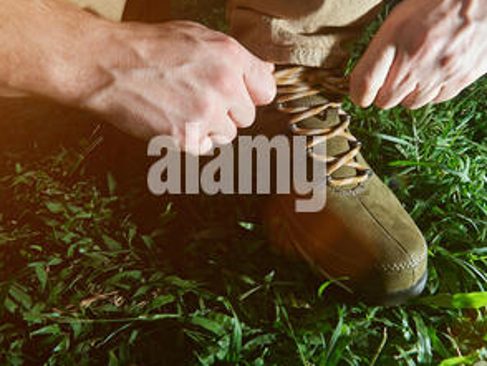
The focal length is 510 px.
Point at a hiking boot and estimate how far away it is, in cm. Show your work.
Pixel: (351, 206)
Edges: (287, 67), (388, 303)
Apparent size = √((388 − 287)² + (303 − 67)²) = 257 px
True size ≈ 22.0 cm
Distance = focal length × true size ÷ apparent size = 510 × 22.0 ÷ 257 = 43.7 cm
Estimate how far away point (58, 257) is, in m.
0.447
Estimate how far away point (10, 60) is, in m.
0.352
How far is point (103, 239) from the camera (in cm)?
46.2
